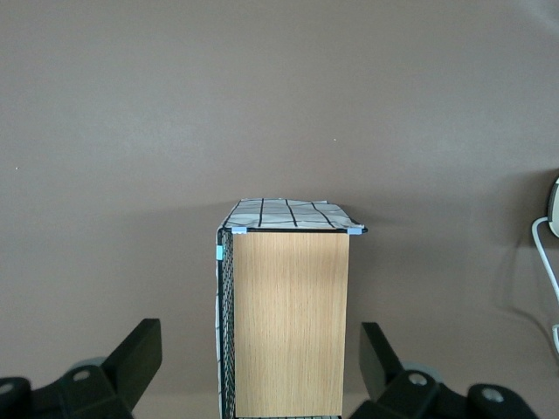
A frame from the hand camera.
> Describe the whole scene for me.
A boxy object with a light wood-grain face, a white top with dark lines and bits of light blue tape stands near the middle against a plain grey-brown wall. Black gripper fingers reach in from the lower left and lower right. Part of a white rounded item with a white cable shows at the right edge.
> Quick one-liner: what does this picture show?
A boxy object with a light wood-grain front and a white, dark-lined top sits in front of a plain grey-brown wall, with two black gripper fingers at the bottom of the frame.
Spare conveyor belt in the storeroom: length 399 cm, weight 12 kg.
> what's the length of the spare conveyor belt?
The spare conveyor belt is 399 cm long.
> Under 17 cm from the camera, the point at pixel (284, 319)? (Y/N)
N.
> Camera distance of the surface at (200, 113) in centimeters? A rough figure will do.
Approx. 54 cm.
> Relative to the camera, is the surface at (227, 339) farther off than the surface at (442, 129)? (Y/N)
N.
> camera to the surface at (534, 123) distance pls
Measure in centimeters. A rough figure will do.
Approx. 55 cm.
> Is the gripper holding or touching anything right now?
No, the fingers are open and don't appear to be holding anything.
